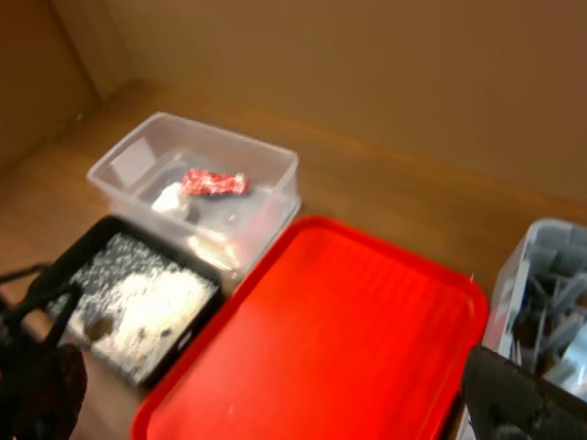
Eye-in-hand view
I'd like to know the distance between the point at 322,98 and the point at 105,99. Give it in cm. Approximately 58.2 cm.
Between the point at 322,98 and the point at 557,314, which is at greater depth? The point at 322,98.
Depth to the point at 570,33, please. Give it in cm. Approximately 46.3 cm.
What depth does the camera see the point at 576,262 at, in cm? Approximately 48.9 cm.
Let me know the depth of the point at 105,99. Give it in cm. Approximately 97.1 cm.
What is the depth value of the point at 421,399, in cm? Approximately 45.7 cm.
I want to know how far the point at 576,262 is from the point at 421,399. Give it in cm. Approximately 25.0 cm.
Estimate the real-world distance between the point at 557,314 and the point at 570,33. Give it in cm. Approximately 32.6 cm.
